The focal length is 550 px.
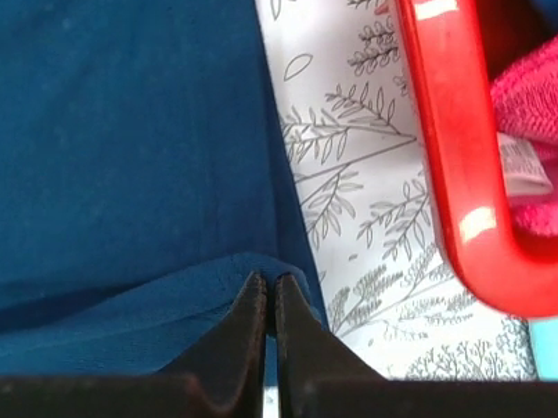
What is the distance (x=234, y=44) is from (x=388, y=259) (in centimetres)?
9.2

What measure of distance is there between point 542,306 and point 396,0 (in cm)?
7.0

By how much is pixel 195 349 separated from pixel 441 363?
5.58 inches

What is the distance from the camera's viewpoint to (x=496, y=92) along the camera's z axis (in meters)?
0.149

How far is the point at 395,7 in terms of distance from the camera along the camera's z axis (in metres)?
0.110

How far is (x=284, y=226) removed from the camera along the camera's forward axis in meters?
0.190

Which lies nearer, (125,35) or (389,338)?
(125,35)

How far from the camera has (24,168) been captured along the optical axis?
0.187m

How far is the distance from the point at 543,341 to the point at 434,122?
0.404ft

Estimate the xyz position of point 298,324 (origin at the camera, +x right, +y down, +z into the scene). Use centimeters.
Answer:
(0.4, 2.2, 10.4)

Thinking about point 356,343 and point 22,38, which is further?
point 356,343

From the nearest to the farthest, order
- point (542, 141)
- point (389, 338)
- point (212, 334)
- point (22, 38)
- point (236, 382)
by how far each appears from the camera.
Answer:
point (236, 382)
point (212, 334)
point (542, 141)
point (22, 38)
point (389, 338)

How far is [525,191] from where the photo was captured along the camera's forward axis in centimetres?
13.7

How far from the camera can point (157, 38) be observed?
0.584ft

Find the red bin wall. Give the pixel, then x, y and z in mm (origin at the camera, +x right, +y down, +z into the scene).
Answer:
(443, 85), at (32, -24, 105)

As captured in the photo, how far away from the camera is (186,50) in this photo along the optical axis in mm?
178

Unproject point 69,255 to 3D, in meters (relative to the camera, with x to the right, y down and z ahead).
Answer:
(-0.075, 0.017, 0.194)

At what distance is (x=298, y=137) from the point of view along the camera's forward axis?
0.186 metres

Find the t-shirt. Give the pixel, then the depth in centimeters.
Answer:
(42, 85), 18.1 centimeters
